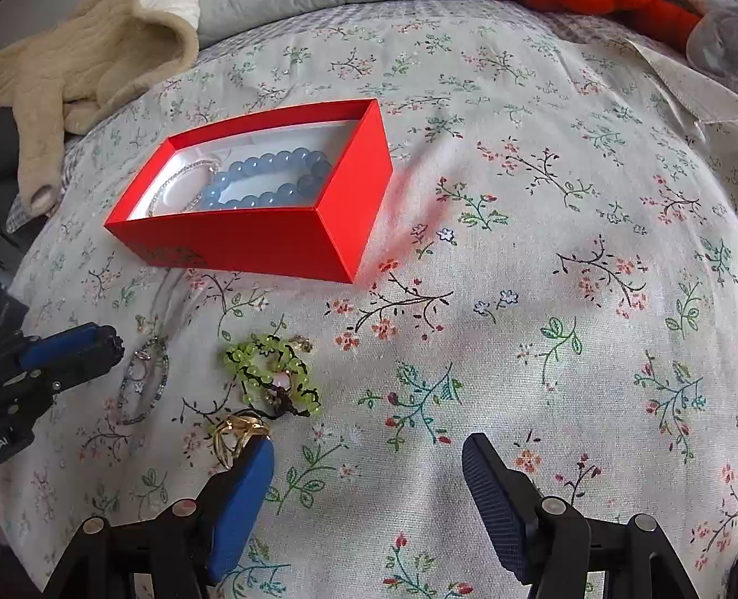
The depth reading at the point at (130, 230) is 18 cm.
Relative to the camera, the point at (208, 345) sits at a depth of 17 cm.
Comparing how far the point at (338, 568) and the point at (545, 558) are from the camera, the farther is the point at (338, 568).
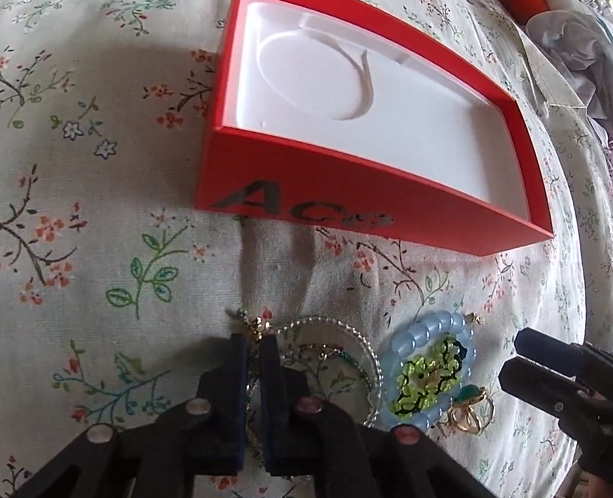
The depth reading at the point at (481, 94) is 16 cm.
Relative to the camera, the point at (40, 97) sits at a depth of 9 cm.
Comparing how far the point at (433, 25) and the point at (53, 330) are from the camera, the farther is the point at (433, 25).
